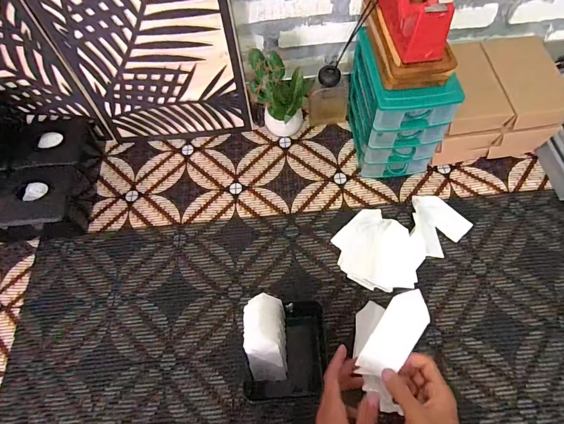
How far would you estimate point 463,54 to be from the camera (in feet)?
2.262

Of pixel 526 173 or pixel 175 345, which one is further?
pixel 526 173

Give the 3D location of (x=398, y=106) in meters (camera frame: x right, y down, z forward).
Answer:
(0.184, -0.166, 0.553)

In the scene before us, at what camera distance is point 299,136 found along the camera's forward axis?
2.599 ft

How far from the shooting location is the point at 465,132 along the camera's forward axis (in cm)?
70.0

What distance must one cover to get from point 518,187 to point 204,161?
2.108ft

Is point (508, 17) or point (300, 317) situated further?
point (508, 17)

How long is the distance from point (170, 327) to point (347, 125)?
537 mm

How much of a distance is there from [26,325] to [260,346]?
0.444 meters

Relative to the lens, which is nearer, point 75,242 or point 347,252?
point 347,252

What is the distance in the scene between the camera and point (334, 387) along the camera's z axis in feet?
1.370

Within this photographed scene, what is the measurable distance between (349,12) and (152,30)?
0.352m

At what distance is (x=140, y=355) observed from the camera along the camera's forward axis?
605 mm

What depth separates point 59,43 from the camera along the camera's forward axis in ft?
2.040

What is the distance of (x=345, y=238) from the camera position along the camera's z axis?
2.134 feet

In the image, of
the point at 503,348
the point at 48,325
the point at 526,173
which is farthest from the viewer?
the point at 526,173

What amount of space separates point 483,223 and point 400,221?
157 millimetres

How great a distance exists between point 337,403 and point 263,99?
54.0 cm

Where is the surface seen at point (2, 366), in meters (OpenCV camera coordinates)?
(-0.463, 0.255, 0.615)

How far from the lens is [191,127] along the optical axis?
2.617 feet

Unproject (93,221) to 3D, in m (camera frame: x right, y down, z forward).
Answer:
(-0.378, 0.019, 0.731)

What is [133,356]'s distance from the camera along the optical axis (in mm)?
606

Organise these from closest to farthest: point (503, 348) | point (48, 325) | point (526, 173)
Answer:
point (503, 348) < point (48, 325) < point (526, 173)
